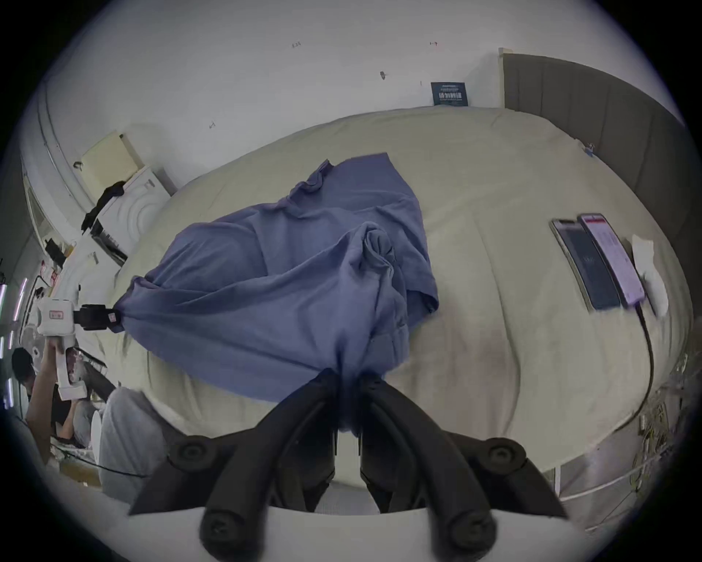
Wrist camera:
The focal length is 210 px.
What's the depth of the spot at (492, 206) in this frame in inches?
9
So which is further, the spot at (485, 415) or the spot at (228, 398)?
spot at (228, 398)
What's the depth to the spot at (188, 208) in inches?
24
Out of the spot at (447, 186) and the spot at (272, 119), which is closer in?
spot at (447, 186)
